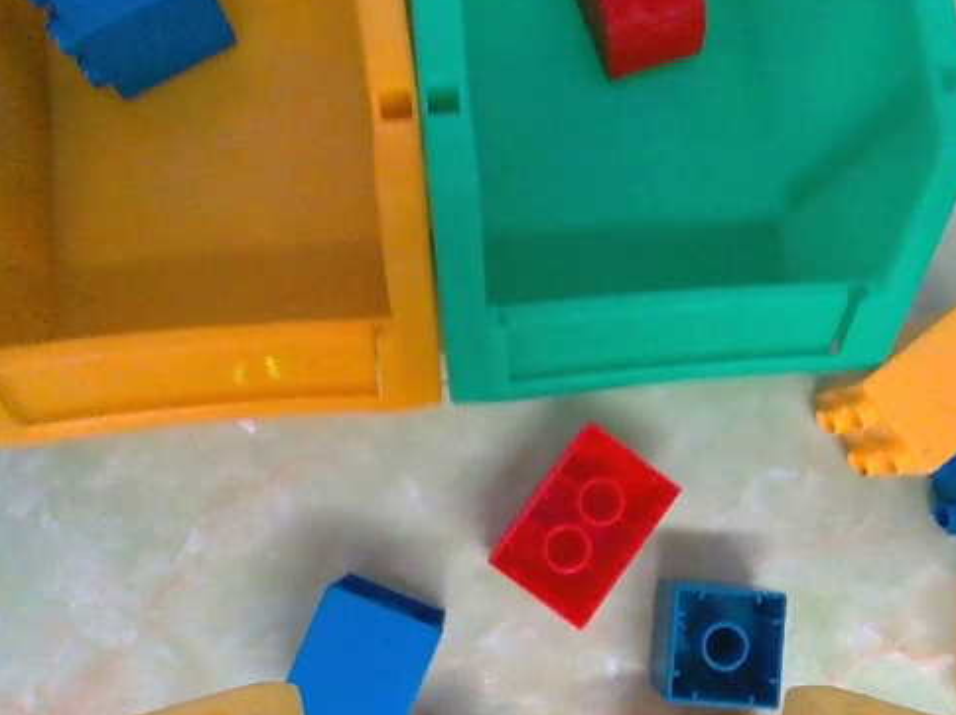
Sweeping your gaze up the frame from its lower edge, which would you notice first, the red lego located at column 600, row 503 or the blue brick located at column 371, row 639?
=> the blue brick
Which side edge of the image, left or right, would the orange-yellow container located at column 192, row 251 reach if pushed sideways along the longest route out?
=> right
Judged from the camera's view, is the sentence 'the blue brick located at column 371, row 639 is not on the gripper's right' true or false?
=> true
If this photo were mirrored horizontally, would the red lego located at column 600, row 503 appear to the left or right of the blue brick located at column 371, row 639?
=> left
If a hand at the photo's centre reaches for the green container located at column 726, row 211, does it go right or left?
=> right
